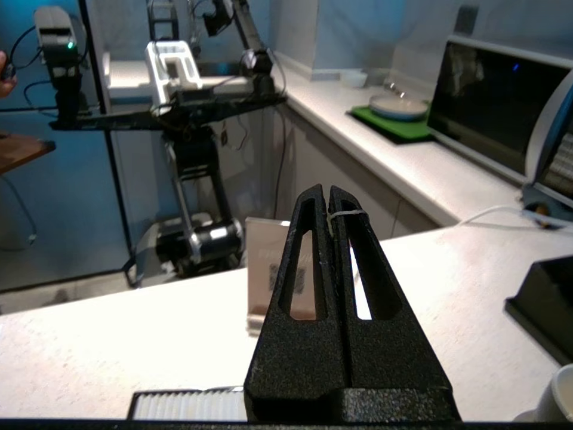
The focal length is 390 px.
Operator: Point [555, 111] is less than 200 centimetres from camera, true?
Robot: Yes
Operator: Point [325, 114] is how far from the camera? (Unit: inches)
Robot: 51.3 inches
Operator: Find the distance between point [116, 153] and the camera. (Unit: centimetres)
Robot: 163.0 centimetres
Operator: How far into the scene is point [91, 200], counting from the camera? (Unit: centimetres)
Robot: 165.3 centimetres
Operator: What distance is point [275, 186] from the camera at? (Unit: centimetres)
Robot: 188.3 centimetres
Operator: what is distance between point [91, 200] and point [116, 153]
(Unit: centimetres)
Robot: 22.8 centimetres
